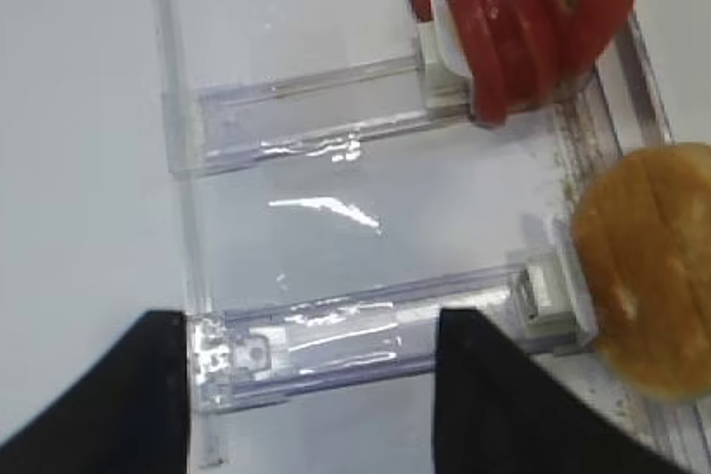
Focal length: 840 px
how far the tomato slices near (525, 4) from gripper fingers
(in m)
0.231 meters.

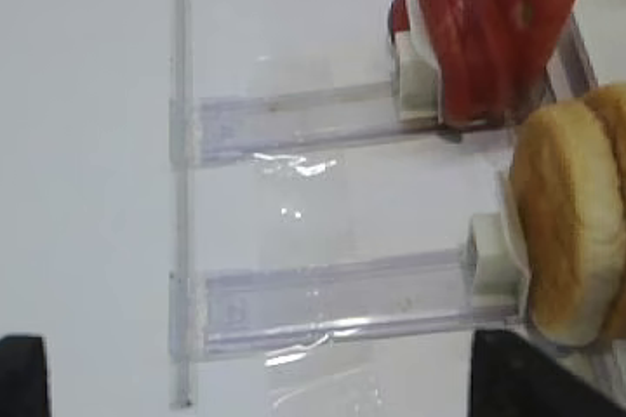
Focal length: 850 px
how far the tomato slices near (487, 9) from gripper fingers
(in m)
0.301 meters.

